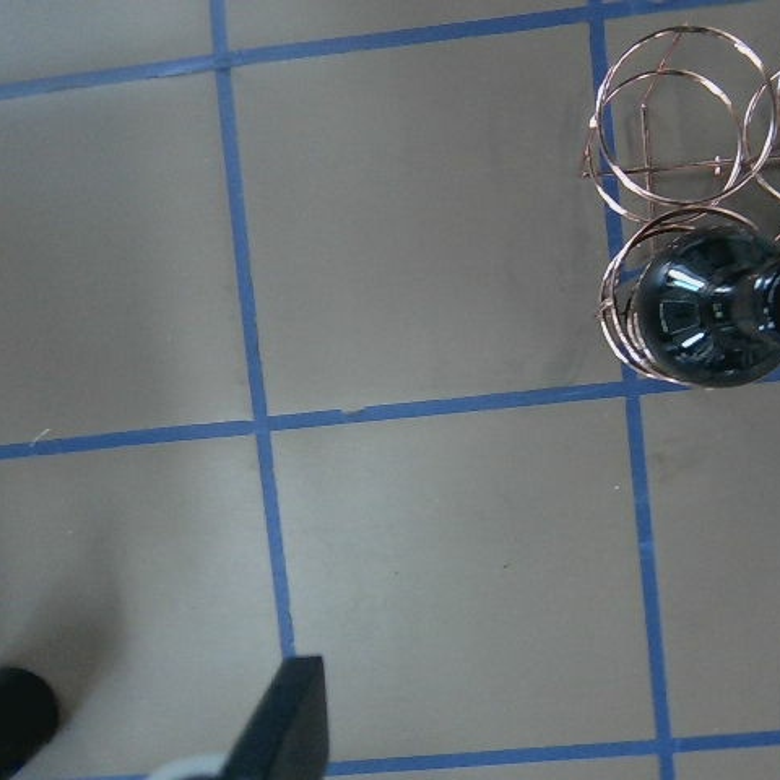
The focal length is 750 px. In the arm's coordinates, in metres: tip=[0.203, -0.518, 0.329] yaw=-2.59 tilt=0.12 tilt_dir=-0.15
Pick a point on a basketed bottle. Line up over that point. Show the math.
Basketed bottle: at (727, 311)
Going straight down, the gripper lands at: (563, 471)
Gap right in the image ≈ 0.064 m
Gap up in the image ≈ 0.085 m
Image right, in the arm's axes = (cos(yaw), sin(yaw)) = (cos(-2.59), sin(-2.59)) = (-0.852, -0.524)
Image up, in the arm's axes = (-sin(yaw), cos(yaw)) = (0.524, -0.852)
Move = gap right × image right + gap up × image up = 0.064 × (-0.852, -0.524) + 0.085 × (0.524, -0.852) = (-0.010, -0.106) m
Goal = tip + move = (0.203, -0.518) + (-0.010, -0.106) = (0.193, -0.624) m
Distance to move = √((-0.010)² + (-0.106)²) = 0.106 m
Lined up before the move (within 0.02 m)? 0.106 ≥ 0.02, so no
